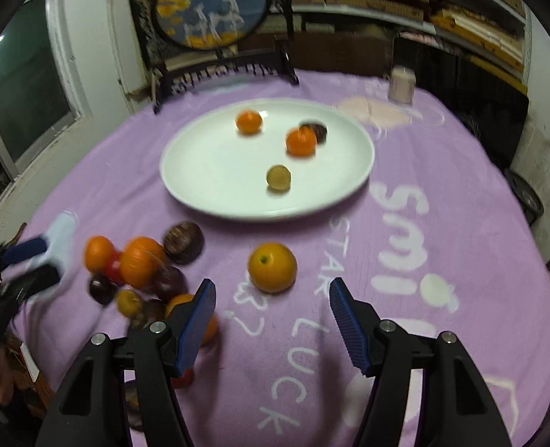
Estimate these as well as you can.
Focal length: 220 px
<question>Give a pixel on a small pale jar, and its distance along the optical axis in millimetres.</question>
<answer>(401, 84), 383 mm</answer>
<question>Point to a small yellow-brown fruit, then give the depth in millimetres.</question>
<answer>(278, 177), 218 mm</answer>
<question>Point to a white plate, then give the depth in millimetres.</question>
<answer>(212, 184), 244 mm</answer>
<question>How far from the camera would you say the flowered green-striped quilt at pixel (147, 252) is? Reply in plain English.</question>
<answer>I don't see the flowered green-striped quilt anywhere in the frame.</answer>
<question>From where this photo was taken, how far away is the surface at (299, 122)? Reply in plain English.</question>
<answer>The range from the camera to the surface at (299, 122) is 318 mm.</answer>
